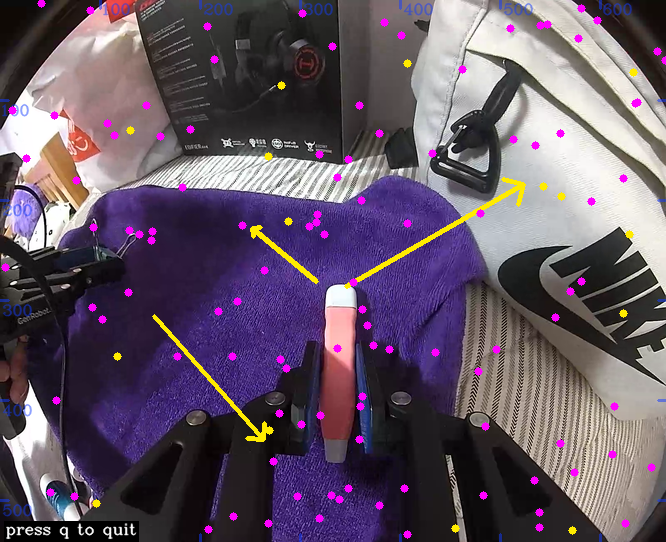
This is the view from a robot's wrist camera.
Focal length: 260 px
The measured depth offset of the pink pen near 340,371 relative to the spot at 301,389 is 3.2cm.
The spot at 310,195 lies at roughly 20.0cm from the camera.
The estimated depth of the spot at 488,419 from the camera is 6.2cm.
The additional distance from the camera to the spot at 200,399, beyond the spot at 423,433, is 5.8cm.
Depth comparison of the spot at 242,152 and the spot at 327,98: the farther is the spot at 242,152.
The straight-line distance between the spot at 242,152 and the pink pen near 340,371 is 24.3cm.
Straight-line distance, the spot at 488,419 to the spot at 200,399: 13.7cm.
